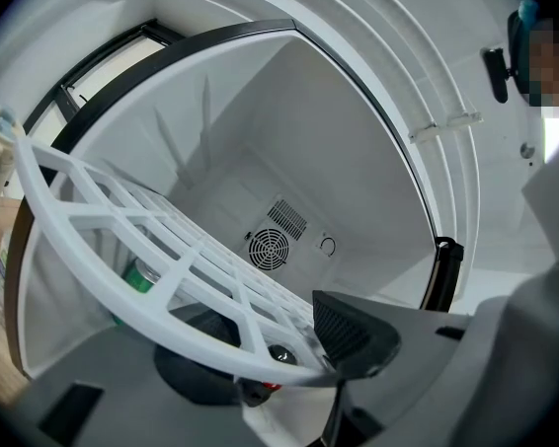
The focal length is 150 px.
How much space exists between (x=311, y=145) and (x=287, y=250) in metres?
0.19

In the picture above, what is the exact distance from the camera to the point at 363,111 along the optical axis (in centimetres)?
11.2

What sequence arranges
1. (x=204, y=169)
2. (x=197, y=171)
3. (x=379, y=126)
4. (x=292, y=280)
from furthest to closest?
(x=292, y=280)
(x=204, y=169)
(x=197, y=171)
(x=379, y=126)

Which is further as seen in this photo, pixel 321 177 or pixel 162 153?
pixel 321 177

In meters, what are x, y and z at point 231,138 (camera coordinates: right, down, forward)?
(-0.068, -0.120, 0.186)

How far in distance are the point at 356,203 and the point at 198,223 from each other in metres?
0.27

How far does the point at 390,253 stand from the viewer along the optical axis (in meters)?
0.25

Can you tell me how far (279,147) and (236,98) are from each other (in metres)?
0.12

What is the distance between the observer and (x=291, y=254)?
303mm

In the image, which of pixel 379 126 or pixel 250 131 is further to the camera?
pixel 250 131

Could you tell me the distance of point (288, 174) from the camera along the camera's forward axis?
0.27m

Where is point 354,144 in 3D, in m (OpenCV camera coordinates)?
(0.086, -0.090, 0.148)

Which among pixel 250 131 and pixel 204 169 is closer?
pixel 204 169

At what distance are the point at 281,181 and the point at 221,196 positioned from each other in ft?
0.40

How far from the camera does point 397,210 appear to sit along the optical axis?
0.18 metres

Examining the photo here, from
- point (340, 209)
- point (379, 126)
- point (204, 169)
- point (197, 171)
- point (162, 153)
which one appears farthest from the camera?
point (340, 209)

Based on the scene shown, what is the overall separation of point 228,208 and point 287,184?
0.13 metres

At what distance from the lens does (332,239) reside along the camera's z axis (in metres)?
0.35

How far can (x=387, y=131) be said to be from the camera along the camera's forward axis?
11.6 cm

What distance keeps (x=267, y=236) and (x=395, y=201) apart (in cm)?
21.4

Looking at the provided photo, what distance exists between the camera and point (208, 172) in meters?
0.21

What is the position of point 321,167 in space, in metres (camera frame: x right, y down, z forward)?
(0.063, -0.084, 0.209)

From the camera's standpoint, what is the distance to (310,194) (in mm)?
291
